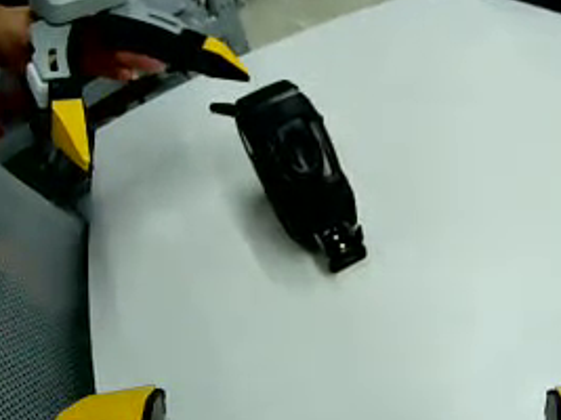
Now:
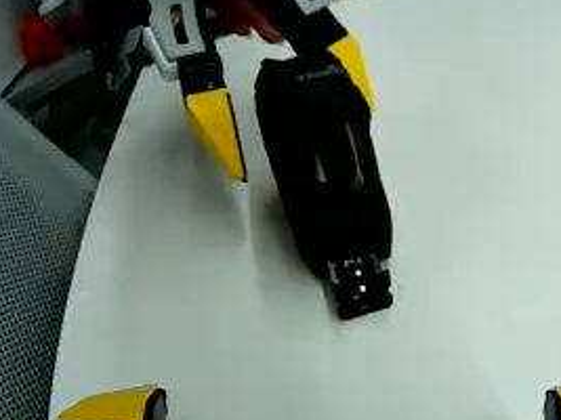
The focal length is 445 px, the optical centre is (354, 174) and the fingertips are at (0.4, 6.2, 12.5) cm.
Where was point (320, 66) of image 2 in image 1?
[282, 91]
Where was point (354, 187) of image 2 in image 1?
[325, 175]
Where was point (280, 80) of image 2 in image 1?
[254, 108]
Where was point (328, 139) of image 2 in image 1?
[302, 140]
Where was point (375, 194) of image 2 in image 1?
[339, 180]
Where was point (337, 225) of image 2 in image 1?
[313, 207]
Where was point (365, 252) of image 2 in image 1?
[338, 222]
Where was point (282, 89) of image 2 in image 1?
[256, 113]
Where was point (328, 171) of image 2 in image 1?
[308, 162]
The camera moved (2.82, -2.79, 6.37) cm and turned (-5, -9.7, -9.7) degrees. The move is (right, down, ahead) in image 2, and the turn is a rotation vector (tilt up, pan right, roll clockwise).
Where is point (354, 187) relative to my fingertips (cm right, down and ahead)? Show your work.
Match in image 1: (325, 175)
Lens distortion: small
Without the rotation = (325, 175) rotated by (5, 9.7, 9.7) degrees = (404, 138)
Disparity in x = 404 - 354 = 50 px
Pixels from centre = 404 - 354 = 50 px
Depth = (focal length * move right - pixels from centre * move ahead) / disparity = (445 * 2.82 - 50 * 6.37) / 50 = (1254.9 - 318.5) / 50 = 936.4 / 50 = 18.7 cm
Right of the camera = (x - centre x) * depth / focal length = (354 - 354) * 18.7 / 445 = 0.0 cm
Down from the camera = (y - centre y) * depth / focal length = (187 - 174) * 18.7 / 445 = 0.5 cm
From the fingertips = (right, down, depth) - fingertips = (0.0, 0.5, 18.7) - (0.4, 6.2, 12.5) = (-0.4, -5.7, 6.2) cm
Between the fingers? no
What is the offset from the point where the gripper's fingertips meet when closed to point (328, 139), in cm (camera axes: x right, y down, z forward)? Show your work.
Match in image 1: (302, 140)
Lens distortion: small
Without the rotation = (302, 140) rotated by (5, 9.7, 9.7) degrees = (387, 99)
Disparity in x = 387 - 328 = 59 px
Pixels from centre = 387 - 354 = 33 px
Depth = (focal length * move right - pixels from centre * move ahead) / disparity = (445 * 2.82 - 33 * 6.37) / 59 = (1254.9 - 210.21) / 59 = 1044.69 / 59 = 17.7 cm
Right of the camera = (x - centre x) * depth / focal length = (328 - 354) * 17.7 / 445 = -1.0 cm
Down from the camera = (y - centre y) * depth / focal length = (139 - 174) * 17.7 / 445 = -1.4 cm
From the fingertips = (right, down, depth) - fingertips = (-1.0, -1.4, 17.7) - (0.4, 6.2, 12.5) = (-1.4, -7.6, 5.2) cm
Between the fingers? no
